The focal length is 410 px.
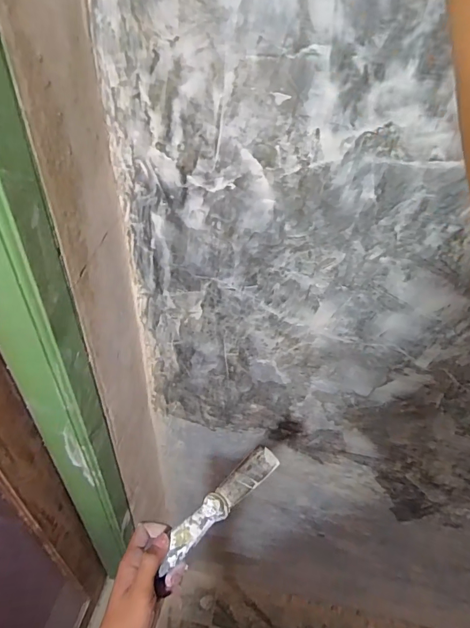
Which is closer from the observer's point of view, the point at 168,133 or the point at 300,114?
the point at 300,114

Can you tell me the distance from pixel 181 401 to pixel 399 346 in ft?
1.34

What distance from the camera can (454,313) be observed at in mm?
522

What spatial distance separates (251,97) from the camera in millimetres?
402

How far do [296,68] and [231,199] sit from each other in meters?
0.15

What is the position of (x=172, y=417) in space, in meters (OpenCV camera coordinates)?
(-0.126, 0.208, 0.824)

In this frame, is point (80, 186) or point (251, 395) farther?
point (251, 395)

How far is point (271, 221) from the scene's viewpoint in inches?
19.15

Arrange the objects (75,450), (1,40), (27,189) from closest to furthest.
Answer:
(1,40) → (27,189) → (75,450)

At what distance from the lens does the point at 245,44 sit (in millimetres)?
374

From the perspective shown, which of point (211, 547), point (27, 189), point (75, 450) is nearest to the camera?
point (27, 189)

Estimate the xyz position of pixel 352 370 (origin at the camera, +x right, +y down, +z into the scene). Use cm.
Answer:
(18.1, 8.7, 63.0)

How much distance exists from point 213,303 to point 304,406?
26.4cm

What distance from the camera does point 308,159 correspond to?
1.413 feet

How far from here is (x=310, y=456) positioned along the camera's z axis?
0.82m

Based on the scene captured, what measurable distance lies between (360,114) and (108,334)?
0.39 m

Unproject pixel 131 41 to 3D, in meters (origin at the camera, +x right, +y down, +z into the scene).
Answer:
(-0.095, -0.250, 0.393)

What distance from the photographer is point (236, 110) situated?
41.3 centimetres

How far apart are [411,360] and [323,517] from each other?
0.60 meters

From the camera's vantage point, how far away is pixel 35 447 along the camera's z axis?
58.7 cm

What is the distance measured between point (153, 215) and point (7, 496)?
0.43m

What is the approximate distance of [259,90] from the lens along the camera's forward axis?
1.303 ft

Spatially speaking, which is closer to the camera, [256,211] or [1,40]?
[1,40]
